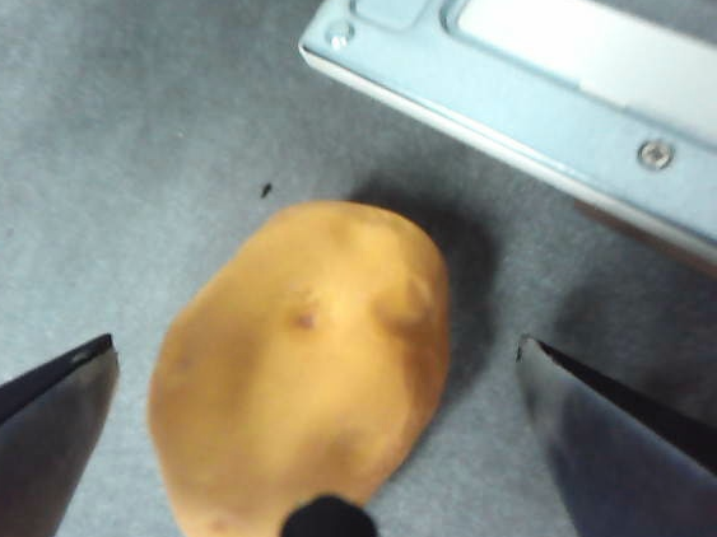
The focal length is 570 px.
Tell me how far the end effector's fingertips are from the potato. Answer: 0.022 m
